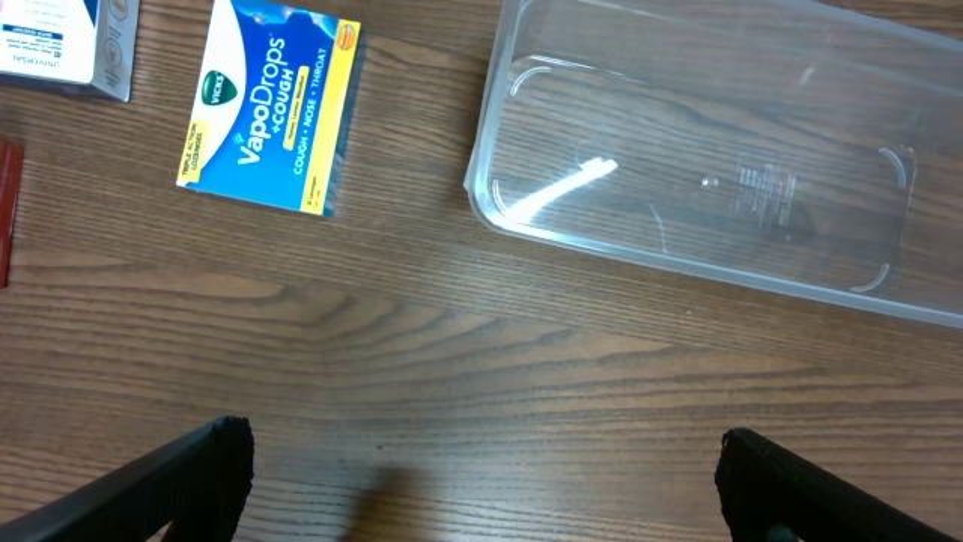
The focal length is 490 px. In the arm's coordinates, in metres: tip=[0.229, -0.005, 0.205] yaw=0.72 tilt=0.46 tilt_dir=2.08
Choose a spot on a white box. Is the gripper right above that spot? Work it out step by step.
White box: pixel (65, 36)
Going straight down, the gripper lands at: (444, 321)
Offset right in the picture: about -0.201 m
Offset up in the picture: about 0.152 m
Picture right, in the arm's axes = (cos(yaw), sin(yaw)) = (cos(0.72), sin(0.72)) = (0.752, 0.659)
Picture up, in the arm's axes = (-sin(yaw), cos(yaw)) = (-0.659, 0.752)
Move = offset right * picture right + offset up * picture up = -0.201 * (0.752, 0.659) + 0.152 * (-0.659, 0.752) = (-0.251, -0.018) m
Target = tip + move = (0.229, -0.005) + (-0.251, -0.018) = (-0.022, -0.023) m
Distance to move = sqrt((-0.251)^2 + (-0.018)^2) = 0.252 m
Lined up (within 0.02 m)? 0.252 >= 0.02, so no
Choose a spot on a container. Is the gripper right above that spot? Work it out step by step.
Container: pixel (719, 142)
Going straight down, the gripper lands at: (444, 321)
Offset right in the picture: about 0.182 m
Offset up in the picture: about 0.121 m
Picture right, in the arm's axes = (cos(yaw), sin(yaw)) = (cos(0.72), sin(0.72)) = (0.752, 0.659)
Picture up, in the arm's axes = (-sin(yaw), cos(yaw)) = (-0.659, 0.752)
Move = offset right * picture right + offset up * picture up = 0.182 * (0.752, 0.659) + 0.121 * (-0.659, 0.752) = (0.057, 0.211) m
Target = tip + move = (0.229, -0.005) + (0.057, 0.211) = (0.286, 0.206) m
Distance to move = sqrt(0.057^2 + 0.211^2) = 0.219 m
Lined up (within 0.02 m)? 0.219 >= 0.02, so no
